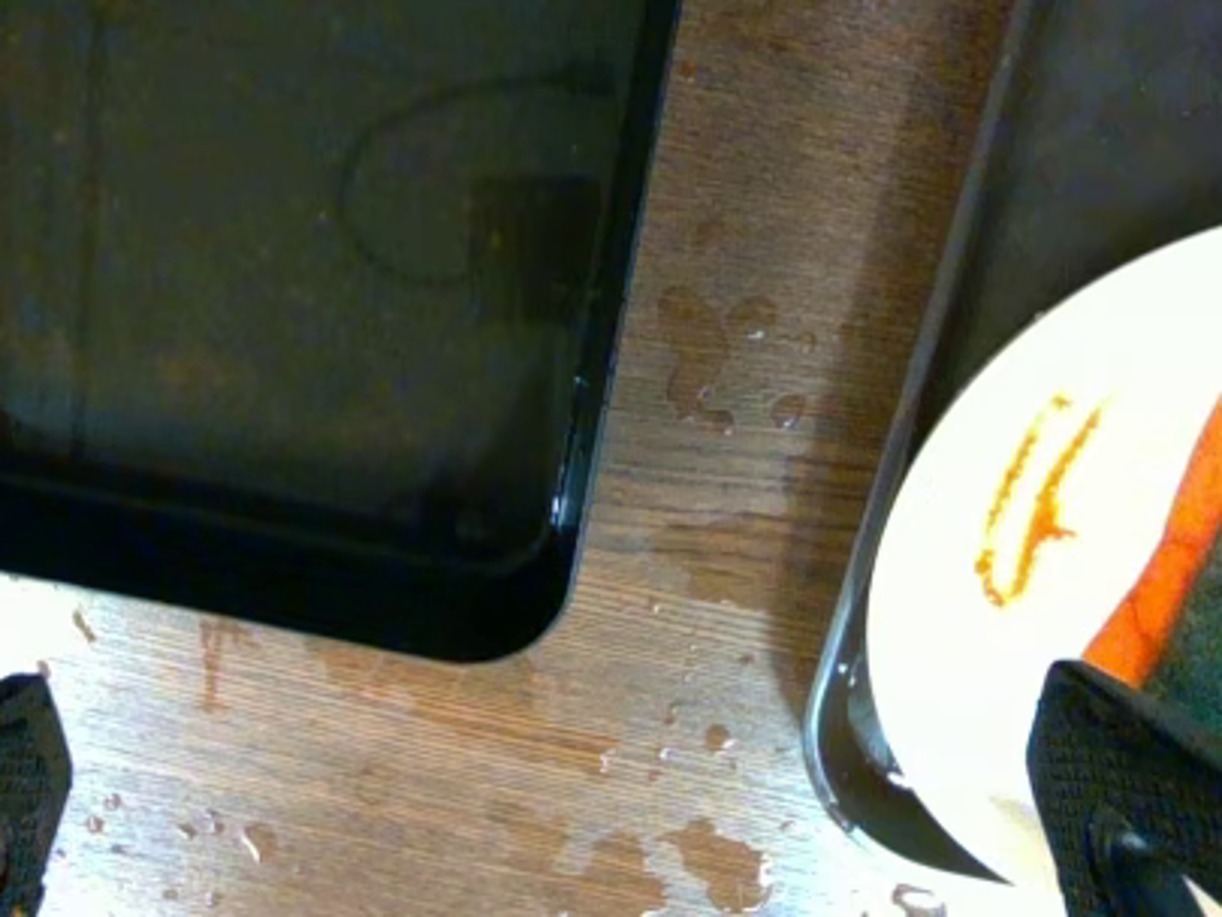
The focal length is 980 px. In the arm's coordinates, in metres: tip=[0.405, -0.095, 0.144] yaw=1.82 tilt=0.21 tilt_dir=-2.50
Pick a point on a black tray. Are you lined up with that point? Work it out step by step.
Black tray: pixel (191, 191)
Where the gripper would land: (600, 376)
Offset right in the picture ≈ -0.101 m
Offset up in the picture ≈ 0.038 m
Picture right, in the arm's axes = (cos(yaw), sin(yaw)) = (cos(1.82), sin(1.82)) = (-0.247, 0.969)
Picture up, in the arm's axes = (-sin(yaw), cos(yaw)) = (-0.969, -0.247)
Move = offset right * picture right + offset up * picture up = -0.101 * (-0.247, 0.969) + 0.038 * (-0.969, -0.247) = (-0.012, -0.107) m
New position = tip + move = (0.405, -0.095) + (-0.012, -0.107) = (0.393, -0.202) m
Length of the move = sqrt((-0.012)^2 + (-0.107)^2) = 0.108 m
Lined up (within 0.02 m)? 0.108 >= 0.02, so no
